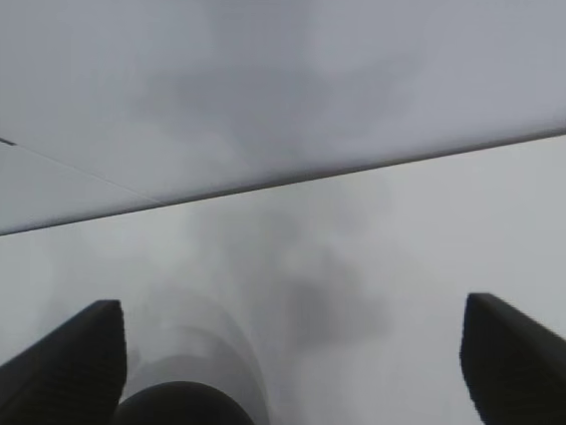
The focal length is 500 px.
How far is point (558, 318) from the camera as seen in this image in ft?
1.122

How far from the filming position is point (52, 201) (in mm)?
483

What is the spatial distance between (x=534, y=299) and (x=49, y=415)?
1.141 ft

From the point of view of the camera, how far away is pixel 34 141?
1.306 ft

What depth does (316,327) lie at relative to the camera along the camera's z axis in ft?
1.263

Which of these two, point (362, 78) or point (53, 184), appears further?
point (53, 184)

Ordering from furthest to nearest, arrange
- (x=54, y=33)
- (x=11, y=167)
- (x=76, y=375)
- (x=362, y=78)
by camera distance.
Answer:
(x=11, y=167) > (x=362, y=78) > (x=54, y=33) > (x=76, y=375)

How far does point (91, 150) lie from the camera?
41.4cm

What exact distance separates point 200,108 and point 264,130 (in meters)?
0.057

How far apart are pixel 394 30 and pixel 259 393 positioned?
0.273m

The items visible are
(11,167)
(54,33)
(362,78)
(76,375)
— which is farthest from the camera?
(11,167)

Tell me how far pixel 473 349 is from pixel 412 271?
0.988ft

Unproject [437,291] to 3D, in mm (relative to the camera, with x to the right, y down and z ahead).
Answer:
(114, 58, 372)

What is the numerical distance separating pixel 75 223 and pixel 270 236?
0.199 metres

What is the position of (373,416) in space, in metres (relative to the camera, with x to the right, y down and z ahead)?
(0.062, 0.140, 0.351)

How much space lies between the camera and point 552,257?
0.359 metres

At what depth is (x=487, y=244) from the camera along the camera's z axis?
376mm

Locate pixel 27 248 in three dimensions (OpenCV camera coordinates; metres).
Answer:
(-0.249, 0.035, 0.491)

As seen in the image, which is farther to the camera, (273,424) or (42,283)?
(42,283)

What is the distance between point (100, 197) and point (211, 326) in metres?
0.176

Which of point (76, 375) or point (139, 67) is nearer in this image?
point (76, 375)

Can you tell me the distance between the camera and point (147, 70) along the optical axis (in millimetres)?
337

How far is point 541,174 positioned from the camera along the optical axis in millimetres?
387
